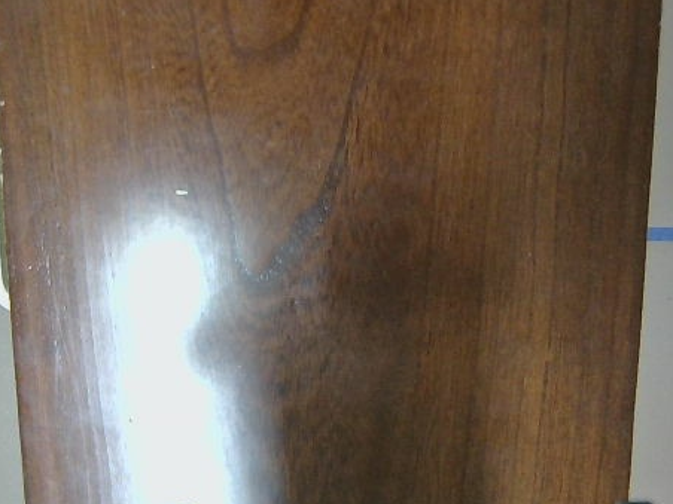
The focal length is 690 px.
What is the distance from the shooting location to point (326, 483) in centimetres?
28.9

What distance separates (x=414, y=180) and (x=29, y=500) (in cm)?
21.0

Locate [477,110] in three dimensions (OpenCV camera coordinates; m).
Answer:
(0.055, -0.055, 0.270)

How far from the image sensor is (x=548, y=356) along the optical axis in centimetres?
28.2

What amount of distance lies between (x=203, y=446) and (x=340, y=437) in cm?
5.7

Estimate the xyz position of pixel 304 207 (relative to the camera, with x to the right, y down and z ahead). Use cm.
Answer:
(-1.3, -1.8, 27.5)

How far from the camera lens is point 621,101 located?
0.881 ft

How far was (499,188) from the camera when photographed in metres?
0.27

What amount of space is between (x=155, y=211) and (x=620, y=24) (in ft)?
0.64

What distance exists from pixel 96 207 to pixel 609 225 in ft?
0.67

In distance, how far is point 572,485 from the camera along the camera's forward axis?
289 millimetres

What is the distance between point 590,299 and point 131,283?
186 mm

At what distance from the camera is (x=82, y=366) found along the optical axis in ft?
0.93

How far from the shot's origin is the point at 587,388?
283 millimetres

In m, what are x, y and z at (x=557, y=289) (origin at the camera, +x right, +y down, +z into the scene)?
(0.090, 0.015, 0.278)

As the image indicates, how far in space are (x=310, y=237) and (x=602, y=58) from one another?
0.13 meters

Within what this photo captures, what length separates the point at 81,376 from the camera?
28.4cm

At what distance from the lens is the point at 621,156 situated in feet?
0.89
